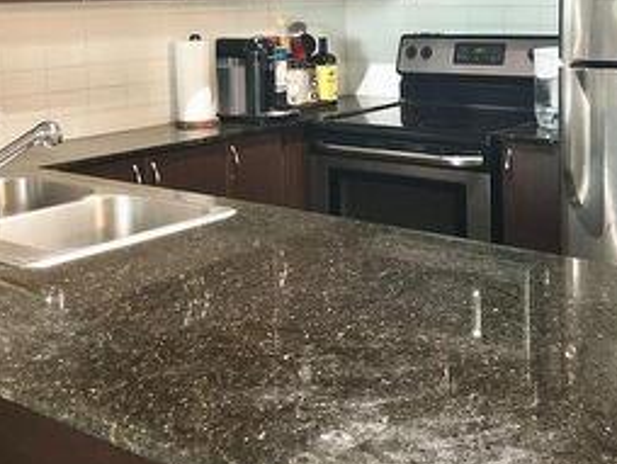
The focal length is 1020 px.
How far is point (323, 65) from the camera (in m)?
4.049
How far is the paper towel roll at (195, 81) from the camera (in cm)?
359.6
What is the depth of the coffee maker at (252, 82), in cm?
365.6
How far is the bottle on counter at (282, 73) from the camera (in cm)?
371.1
